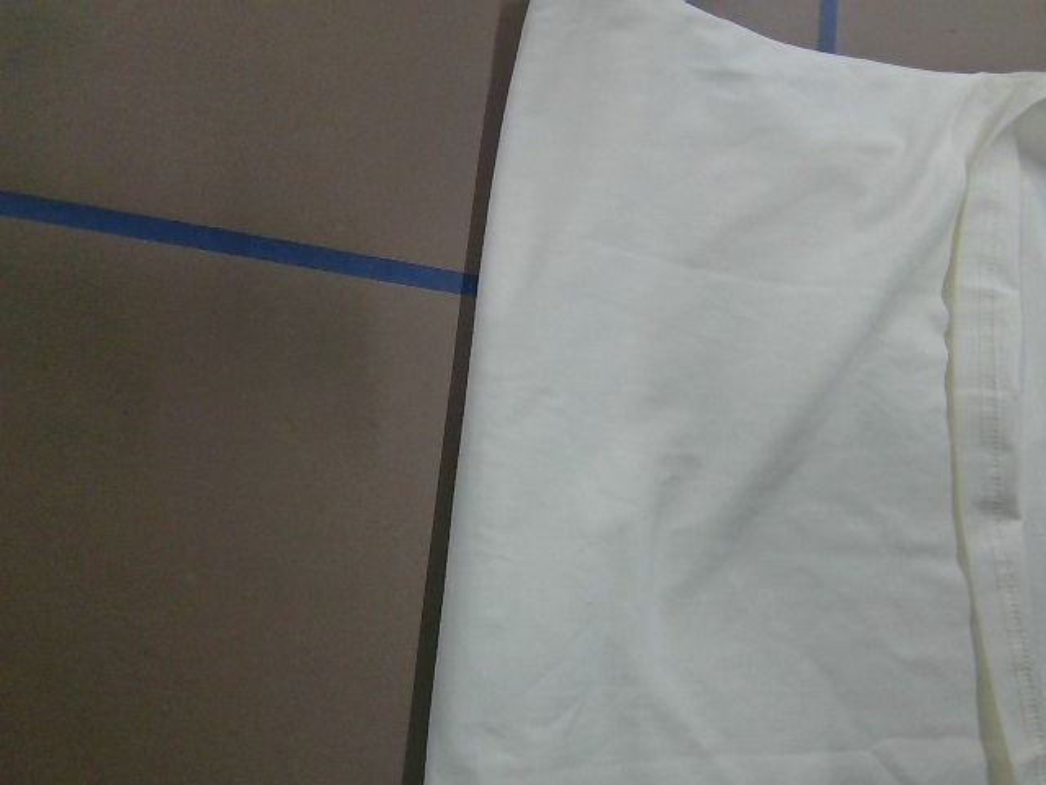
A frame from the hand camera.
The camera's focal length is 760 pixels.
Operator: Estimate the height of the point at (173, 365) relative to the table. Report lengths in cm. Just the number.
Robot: 0.0
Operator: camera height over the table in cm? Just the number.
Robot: 32.2
